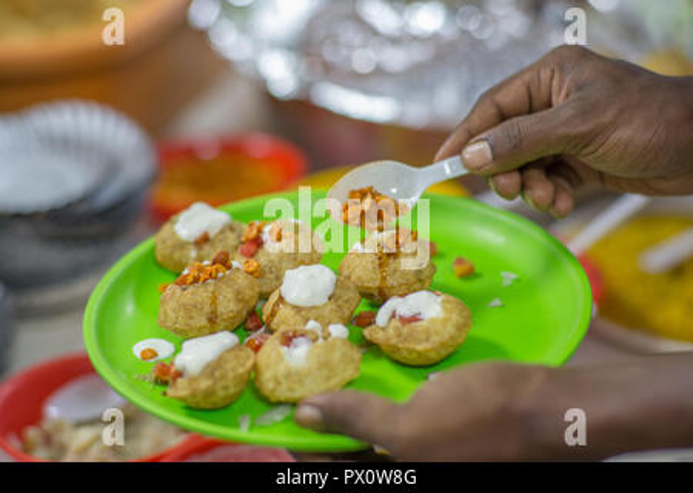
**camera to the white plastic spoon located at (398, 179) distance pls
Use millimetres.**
Maybe 599 millimetres.

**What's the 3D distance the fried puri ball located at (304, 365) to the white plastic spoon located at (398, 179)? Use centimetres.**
Estimated: 12.7 centimetres.

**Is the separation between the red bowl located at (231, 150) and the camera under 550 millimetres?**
No

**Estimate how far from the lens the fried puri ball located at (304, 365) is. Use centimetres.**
51.9 centimetres.

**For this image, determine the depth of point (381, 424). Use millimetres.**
It's roughly 486 millimetres from the lens.

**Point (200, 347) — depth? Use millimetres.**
Looks like 533 millimetres.

